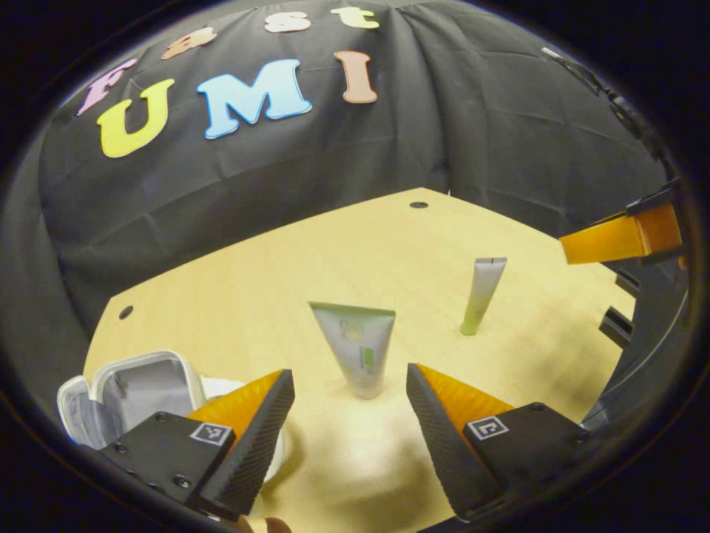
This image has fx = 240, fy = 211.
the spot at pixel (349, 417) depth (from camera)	216 mm
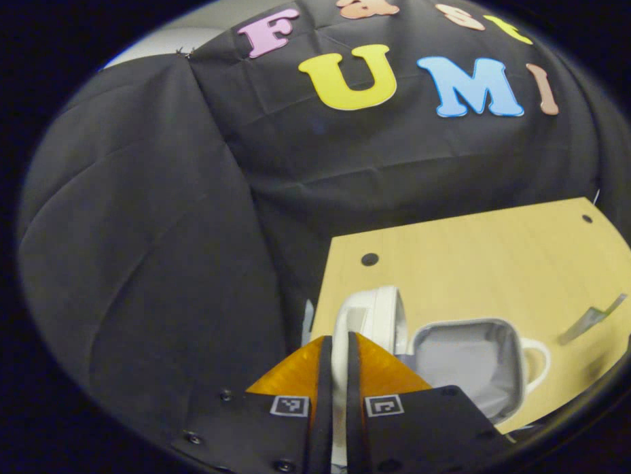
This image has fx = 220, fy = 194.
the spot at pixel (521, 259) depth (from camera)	473 mm
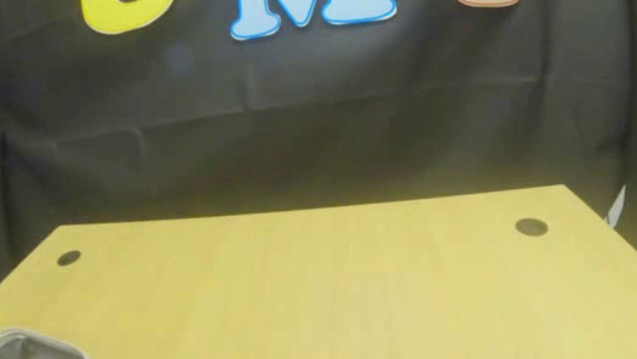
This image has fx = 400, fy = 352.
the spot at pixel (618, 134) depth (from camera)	669 mm
